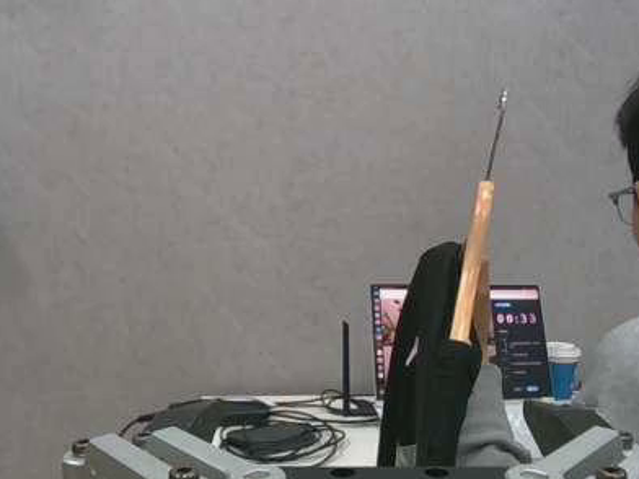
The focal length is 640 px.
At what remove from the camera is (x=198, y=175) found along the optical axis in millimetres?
1372

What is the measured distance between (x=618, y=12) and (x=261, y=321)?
3.521 ft

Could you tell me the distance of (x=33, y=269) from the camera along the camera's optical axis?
134.5 centimetres

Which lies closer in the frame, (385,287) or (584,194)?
(385,287)

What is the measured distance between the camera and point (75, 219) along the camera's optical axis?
4.433 feet

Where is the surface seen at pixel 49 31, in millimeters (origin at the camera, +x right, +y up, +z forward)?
(-554, 427, 1344)

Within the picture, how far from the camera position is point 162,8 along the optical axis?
4.470 ft

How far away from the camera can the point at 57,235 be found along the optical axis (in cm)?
134.8

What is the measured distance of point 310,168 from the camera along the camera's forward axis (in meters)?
1.392

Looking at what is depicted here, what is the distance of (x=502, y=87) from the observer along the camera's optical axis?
1.408 metres

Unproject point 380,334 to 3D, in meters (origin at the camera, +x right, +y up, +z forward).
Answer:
(0.116, -0.181, 1.201)

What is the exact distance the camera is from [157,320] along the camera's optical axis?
1.367 meters

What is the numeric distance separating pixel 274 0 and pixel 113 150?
1.531ft

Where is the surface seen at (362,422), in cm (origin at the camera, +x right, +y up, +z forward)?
(7.7, -32.6, 111.8)

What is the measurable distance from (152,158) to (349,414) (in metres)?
0.670

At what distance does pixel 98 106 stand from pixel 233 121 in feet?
0.917

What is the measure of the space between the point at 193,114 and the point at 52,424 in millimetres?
719

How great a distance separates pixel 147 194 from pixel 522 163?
82.7cm

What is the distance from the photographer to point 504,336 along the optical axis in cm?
122.1
